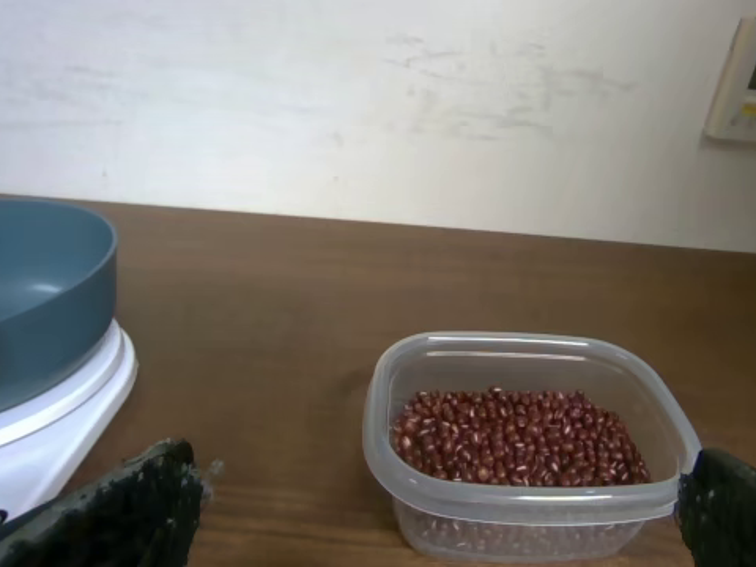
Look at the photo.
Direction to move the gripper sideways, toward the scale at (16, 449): left.
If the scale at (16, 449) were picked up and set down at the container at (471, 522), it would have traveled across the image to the right.
